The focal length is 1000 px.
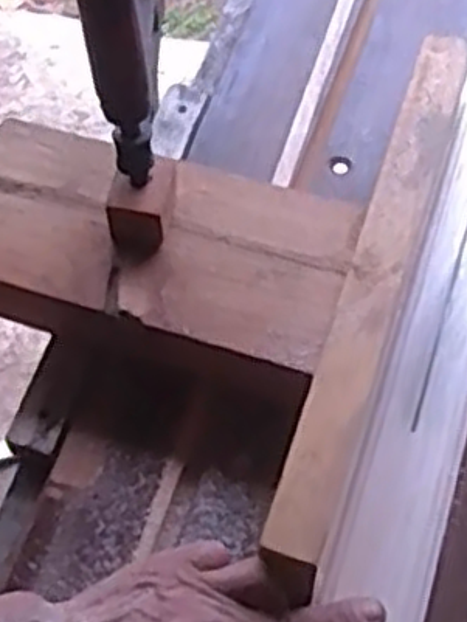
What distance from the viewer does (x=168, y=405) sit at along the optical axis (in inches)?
23.40

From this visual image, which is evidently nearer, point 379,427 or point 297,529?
point 297,529

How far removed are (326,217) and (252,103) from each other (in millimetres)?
157

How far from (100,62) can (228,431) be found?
8.84 inches

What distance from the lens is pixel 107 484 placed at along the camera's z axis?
0.574 metres

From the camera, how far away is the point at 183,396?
597 millimetres

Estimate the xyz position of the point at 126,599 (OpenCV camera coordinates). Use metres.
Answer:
(-0.052, 0.138, 0.485)

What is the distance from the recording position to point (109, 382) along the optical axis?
599 mm

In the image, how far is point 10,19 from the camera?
1968 mm

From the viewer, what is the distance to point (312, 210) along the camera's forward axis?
0.617m

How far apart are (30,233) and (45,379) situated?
90 millimetres

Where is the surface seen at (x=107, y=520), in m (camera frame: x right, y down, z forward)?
(-0.071, 0.117, 0.563)

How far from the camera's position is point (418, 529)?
54.9cm

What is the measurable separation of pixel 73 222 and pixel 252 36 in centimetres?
25.0

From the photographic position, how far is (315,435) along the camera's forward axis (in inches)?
20.63

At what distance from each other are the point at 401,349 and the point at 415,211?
0.083 metres

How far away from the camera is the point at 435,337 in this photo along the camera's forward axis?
601 millimetres

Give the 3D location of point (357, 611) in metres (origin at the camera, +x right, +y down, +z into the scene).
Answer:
(0.061, 0.149, 0.513)

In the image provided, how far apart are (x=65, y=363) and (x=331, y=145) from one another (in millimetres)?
243
